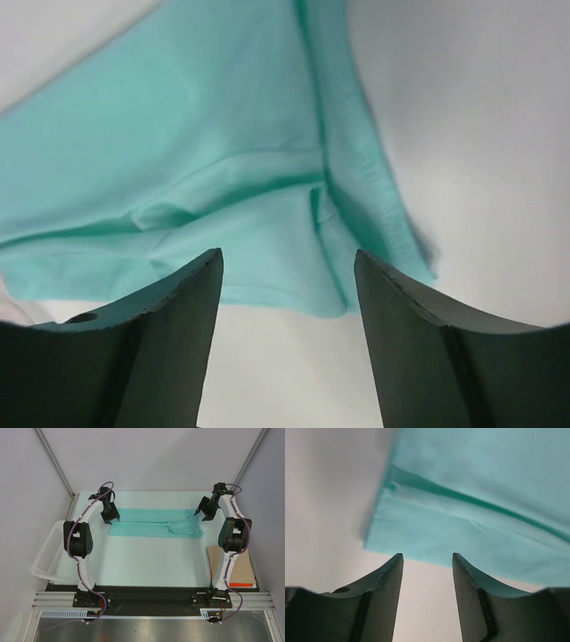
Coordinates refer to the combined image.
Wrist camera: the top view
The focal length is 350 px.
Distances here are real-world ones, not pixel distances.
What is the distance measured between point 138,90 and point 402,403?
0.22 meters

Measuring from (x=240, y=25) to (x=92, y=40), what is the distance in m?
0.11

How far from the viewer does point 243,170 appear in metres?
0.22

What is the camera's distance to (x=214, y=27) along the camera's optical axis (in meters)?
0.19

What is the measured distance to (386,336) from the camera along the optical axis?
0.333 feet

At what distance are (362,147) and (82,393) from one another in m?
0.17

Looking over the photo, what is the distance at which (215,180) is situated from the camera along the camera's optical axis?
23.5 cm

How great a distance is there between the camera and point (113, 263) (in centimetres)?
32.3

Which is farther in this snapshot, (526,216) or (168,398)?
(526,216)

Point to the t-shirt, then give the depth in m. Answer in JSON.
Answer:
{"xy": [195, 179], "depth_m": 0.242}

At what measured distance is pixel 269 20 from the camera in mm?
175

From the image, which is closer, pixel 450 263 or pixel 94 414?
pixel 94 414

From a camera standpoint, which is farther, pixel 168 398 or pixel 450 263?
pixel 450 263

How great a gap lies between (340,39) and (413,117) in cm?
5.3

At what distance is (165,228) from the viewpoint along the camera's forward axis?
0.912ft

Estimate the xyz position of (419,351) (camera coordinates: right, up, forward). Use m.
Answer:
(0.029, -0.033, 0.077)

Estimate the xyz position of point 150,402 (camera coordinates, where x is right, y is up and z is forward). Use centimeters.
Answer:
(-3.0, -4.5, 7.7)

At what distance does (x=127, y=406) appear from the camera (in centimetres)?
6.6
